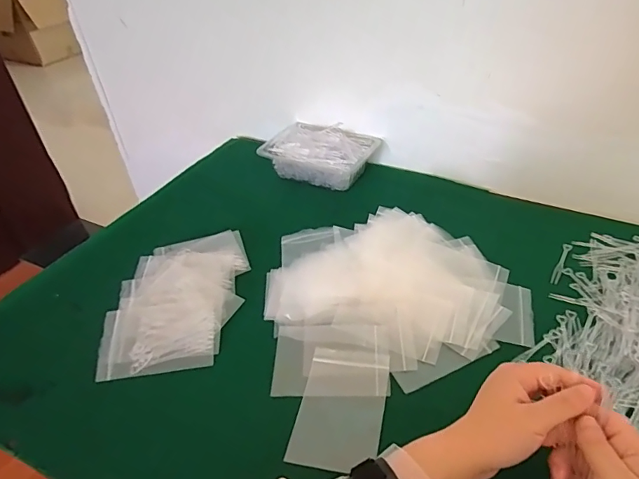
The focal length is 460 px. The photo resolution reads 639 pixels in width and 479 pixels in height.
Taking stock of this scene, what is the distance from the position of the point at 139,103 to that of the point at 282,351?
0.699m

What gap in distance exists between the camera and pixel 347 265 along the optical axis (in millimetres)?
574

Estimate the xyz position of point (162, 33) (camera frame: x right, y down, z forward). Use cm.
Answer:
(-29.5, -39.0, 90.0)

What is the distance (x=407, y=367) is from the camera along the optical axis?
47.9cm

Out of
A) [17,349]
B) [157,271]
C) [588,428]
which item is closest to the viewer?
[588,428]

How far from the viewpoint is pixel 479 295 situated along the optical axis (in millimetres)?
527

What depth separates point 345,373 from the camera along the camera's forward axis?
0.479 m

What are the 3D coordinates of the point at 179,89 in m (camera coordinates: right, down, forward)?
(-0.282, -0.304, 0.957)

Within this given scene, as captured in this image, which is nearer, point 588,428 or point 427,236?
point 588,428

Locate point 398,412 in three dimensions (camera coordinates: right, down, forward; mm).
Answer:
(77, 167, 444)

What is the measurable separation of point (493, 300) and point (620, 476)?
24.0 centimetres

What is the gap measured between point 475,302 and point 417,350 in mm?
92

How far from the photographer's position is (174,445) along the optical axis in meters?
0.527

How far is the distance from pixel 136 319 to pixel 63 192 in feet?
5.938

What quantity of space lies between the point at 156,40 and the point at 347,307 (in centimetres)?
68.5

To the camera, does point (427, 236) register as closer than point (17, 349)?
No

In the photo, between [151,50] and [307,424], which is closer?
[307,424]

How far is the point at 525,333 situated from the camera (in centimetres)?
50.0

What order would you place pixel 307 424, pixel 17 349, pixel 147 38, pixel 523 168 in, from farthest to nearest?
pixel 147 38
pixel 523 168
pixel 17 349
pixel 307 424

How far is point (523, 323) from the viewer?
0.508 metres

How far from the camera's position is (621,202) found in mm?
620

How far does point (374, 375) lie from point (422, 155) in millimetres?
401

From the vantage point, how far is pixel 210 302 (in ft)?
1.818
